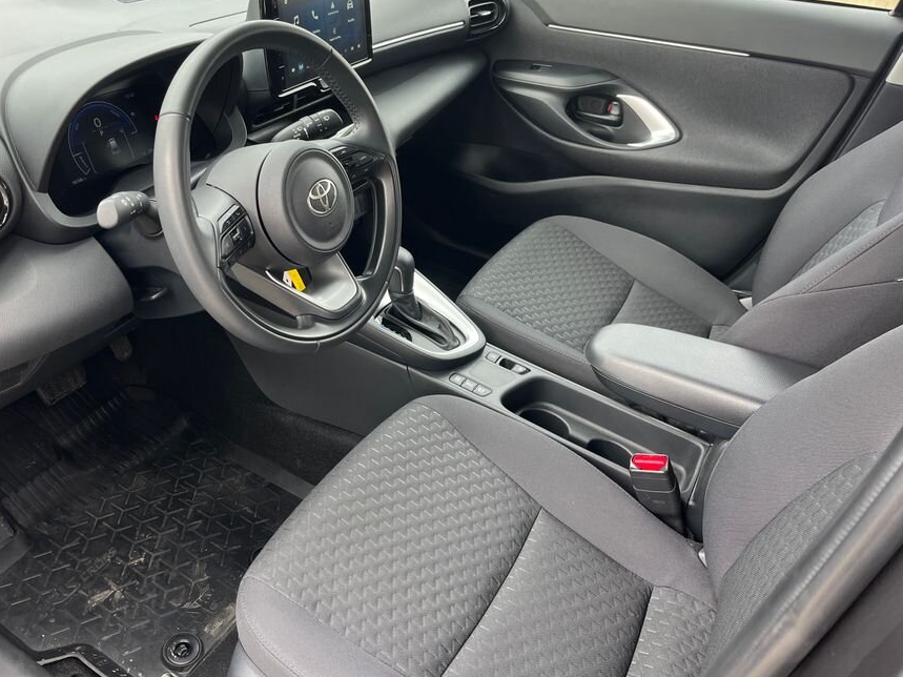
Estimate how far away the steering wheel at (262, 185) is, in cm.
91.1
